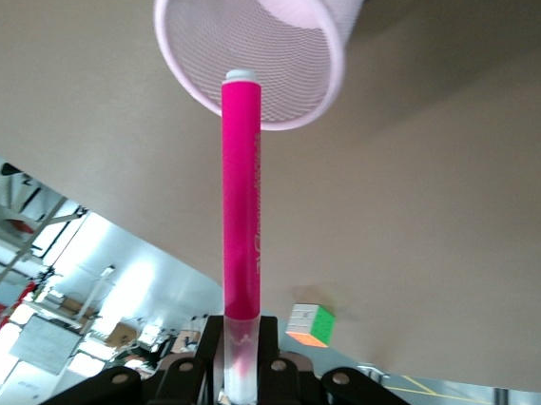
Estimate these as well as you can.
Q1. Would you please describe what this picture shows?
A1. A black gripper holds a bright pink marker above a beige surface, with a pale pink mesh cup and a colourful cube nearby and a cluttered room in the background.

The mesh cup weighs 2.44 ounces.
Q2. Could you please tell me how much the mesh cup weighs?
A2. The mesh cup weighs 2.44 ounces.

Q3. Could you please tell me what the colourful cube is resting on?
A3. On the beige surface.

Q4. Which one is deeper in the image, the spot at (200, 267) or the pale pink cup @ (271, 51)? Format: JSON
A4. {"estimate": "spot at (200, 267)"}

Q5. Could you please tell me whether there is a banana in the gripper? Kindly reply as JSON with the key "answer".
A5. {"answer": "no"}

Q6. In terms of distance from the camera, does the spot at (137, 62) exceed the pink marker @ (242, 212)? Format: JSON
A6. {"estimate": true}

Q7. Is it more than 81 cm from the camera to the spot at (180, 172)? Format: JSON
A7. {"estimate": false}

